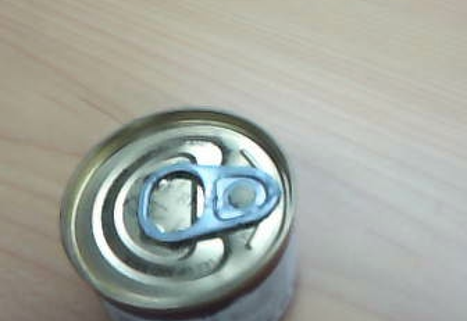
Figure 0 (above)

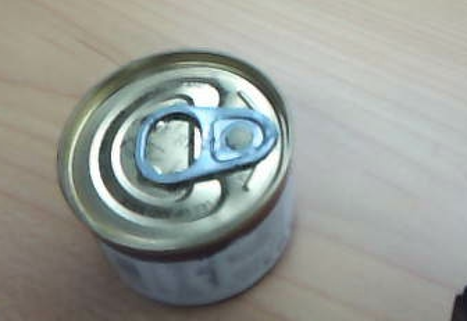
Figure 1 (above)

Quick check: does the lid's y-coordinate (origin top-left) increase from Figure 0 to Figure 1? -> No
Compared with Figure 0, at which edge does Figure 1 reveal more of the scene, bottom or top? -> Bottom
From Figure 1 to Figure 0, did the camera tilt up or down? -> Up
